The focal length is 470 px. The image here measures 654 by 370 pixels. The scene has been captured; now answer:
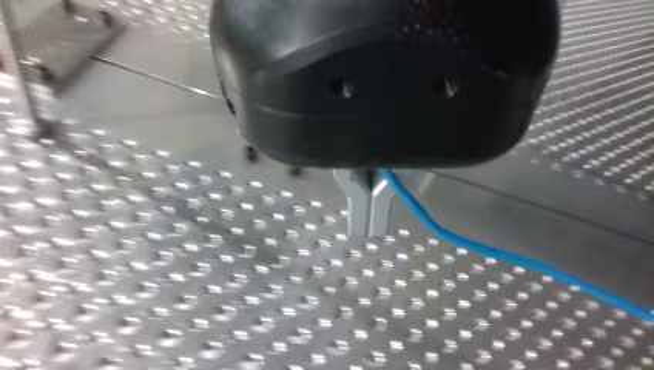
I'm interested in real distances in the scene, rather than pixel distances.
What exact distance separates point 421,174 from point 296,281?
139mm

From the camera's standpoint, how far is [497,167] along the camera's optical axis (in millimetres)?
378

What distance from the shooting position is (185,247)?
10.11 inches

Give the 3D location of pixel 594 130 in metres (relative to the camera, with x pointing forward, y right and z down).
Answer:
(0.458, 0.256, -0.063)

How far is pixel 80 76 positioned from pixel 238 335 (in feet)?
0.705

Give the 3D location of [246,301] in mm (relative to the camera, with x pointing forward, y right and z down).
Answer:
(247, -45, 56)

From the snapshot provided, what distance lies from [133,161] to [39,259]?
7.9 cm

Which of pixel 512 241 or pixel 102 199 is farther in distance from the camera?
pixel 512 241

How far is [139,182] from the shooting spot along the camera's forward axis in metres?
0.278

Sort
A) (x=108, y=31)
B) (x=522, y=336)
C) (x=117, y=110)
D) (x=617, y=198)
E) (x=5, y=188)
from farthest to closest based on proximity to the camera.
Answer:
1. (x=617, y=198)
2. (x=108, y=31)
3. (x=117, y=110)
4. (x=522, y=336)
5. (x=5, y=188)

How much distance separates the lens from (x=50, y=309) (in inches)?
8.60

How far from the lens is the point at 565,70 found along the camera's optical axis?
529mm

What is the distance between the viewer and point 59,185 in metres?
0.263

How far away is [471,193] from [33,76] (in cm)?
30.9

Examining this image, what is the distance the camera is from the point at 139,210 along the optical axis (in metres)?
0.266

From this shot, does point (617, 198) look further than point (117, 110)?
Yes

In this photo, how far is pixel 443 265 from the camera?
0.972 feet
